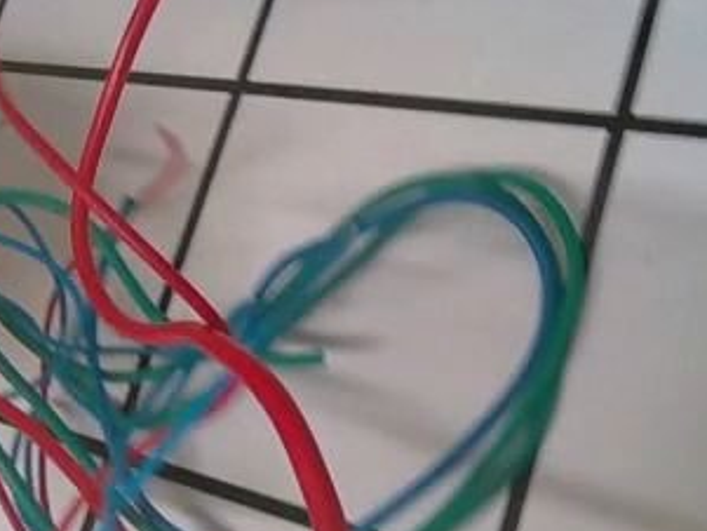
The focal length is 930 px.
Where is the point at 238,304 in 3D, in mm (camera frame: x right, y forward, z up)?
(-28, 224, -10)

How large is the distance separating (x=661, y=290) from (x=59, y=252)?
0.515ft

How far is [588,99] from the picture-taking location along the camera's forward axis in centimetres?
20.8

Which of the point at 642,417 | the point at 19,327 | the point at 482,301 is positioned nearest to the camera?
the point at 642,417

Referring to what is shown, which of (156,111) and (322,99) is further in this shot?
(156,111)

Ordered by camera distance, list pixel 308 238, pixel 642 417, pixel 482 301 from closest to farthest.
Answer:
pixel 642 417 < pixel 482 301 < pixel 308 238

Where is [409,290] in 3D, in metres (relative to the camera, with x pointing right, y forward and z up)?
(0.013, 0.209, -0.006)

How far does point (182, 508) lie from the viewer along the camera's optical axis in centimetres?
21.2

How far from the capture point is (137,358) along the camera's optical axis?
0.231 meters

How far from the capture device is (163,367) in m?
0.226

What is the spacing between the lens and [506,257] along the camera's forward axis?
0.202 m

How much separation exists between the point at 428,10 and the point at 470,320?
8.1 centimetres

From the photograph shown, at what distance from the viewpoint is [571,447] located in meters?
0.183

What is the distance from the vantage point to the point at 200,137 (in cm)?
24.7

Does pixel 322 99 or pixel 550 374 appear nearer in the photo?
pixel 550 374

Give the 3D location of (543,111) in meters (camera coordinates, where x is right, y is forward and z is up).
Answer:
(0.042, 0.211, 0.034)

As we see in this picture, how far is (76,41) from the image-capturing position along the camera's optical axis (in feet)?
0.913

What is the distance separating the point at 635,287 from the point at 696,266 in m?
0.012

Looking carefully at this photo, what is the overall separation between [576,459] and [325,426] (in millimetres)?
56

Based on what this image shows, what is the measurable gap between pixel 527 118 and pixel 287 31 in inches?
2.85

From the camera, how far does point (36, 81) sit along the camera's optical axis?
280mm

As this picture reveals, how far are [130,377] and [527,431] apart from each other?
3.93 inches

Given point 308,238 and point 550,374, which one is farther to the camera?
point 308,238
